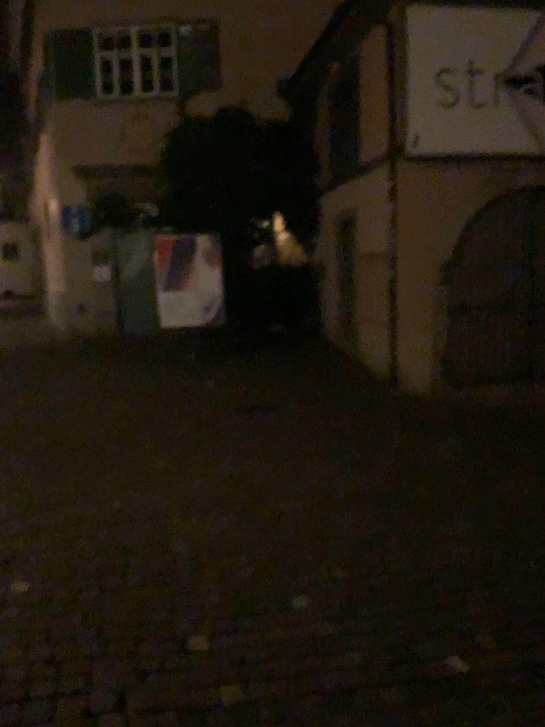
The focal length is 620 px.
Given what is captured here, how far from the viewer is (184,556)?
331 centimetres

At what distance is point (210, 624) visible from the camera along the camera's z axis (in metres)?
2.70

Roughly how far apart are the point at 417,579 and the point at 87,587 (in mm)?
1642

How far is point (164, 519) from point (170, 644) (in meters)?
1.27

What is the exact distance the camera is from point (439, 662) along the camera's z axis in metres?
2.51

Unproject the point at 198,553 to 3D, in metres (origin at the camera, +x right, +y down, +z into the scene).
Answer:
(-0.40, 1.08, 3.36)

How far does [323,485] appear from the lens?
4492 millimetres

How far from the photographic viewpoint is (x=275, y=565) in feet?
10.7

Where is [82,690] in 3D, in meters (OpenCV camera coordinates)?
(-0.68, 1.21, 2.23)

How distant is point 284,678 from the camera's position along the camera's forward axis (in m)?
2.37

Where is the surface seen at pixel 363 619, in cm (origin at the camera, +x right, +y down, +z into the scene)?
(42, 120, 280)

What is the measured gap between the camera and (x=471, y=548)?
3549 millimetres

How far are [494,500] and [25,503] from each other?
3.16 meters

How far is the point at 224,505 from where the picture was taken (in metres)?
4.04

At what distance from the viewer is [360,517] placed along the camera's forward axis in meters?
3.95
